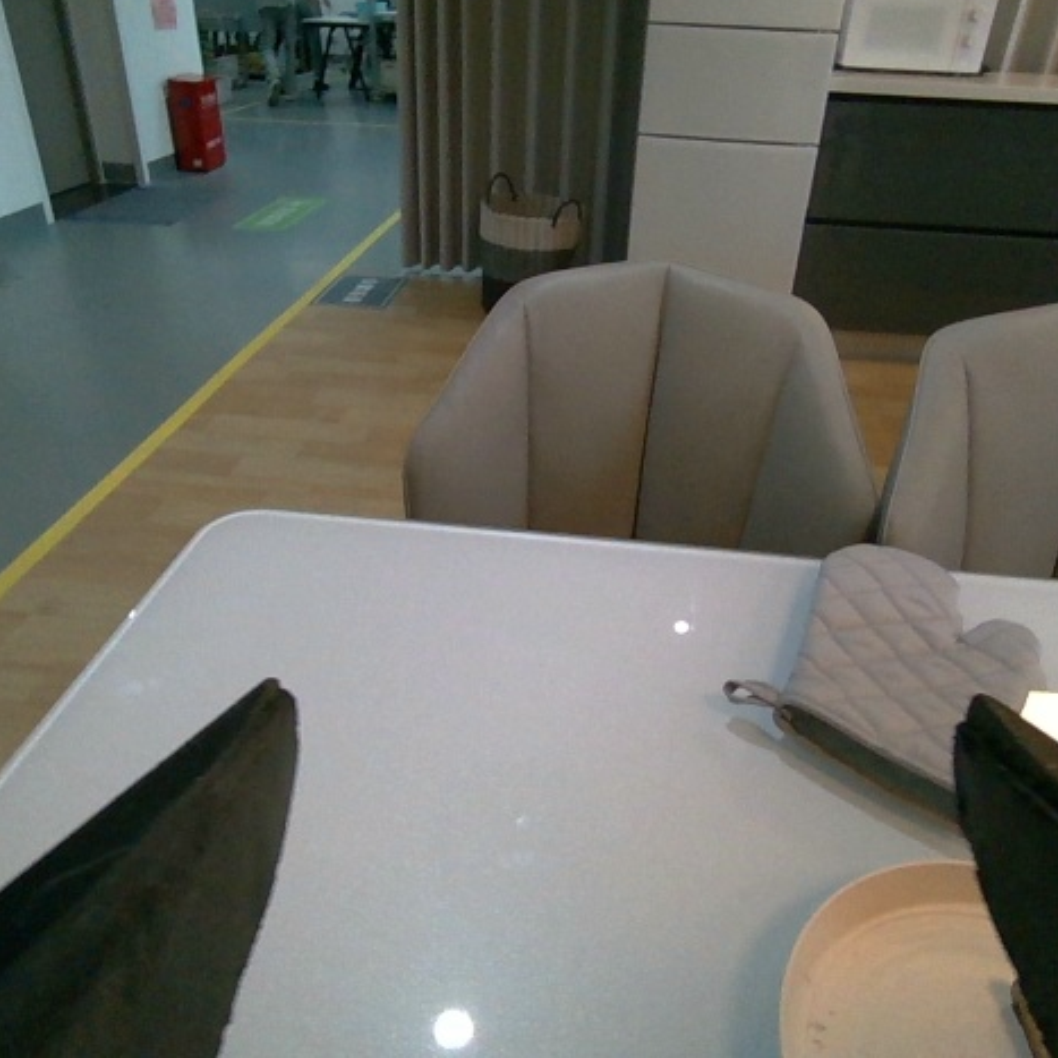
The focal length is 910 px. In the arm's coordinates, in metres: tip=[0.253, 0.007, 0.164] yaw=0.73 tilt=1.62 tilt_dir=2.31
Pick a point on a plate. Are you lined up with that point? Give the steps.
Plate: at (898, 968)
Spot straight below the gripper: below the picture
Offset right in the picture ≈ 0.178 m
Offset up in the picture ≈ 0.209 m
Picture right, in the arm's axes = (cos(yaw), sin(yaw)) = (cos(0.73), sin(0.73)) = (0.745, 0.667)
Picture up, in the arm's axes = (-sin(yaw), cos(yaw)) = (-0.667, 0.745)
Move = offset right × picture right + offset up × picture up = 0.178 × (0.745, 0.667) + 0.209 × (-0.667, 0.745) = (-0.007, 0.274) m
New position = tip + move = (0.253, 0.007) + (-0.007, 0.274) = (0.246, 0.281) m
Distance to move = √((-0.007)² + 0.274²) = 0.274 m
Lined up (within 0.02 m)? 0.274 ≥ 0.02, so no
